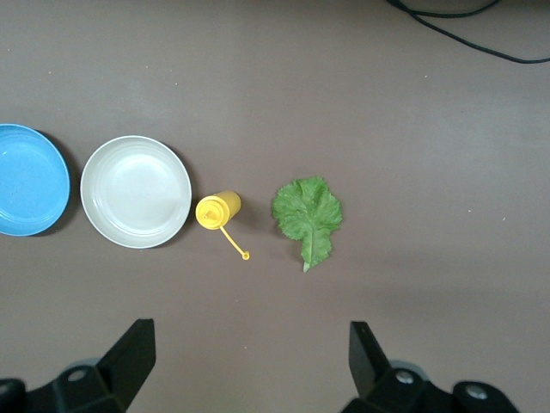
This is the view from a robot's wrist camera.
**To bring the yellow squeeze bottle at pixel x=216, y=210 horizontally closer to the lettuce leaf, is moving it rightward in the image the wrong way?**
no

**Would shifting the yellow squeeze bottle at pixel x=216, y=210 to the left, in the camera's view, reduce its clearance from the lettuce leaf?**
no

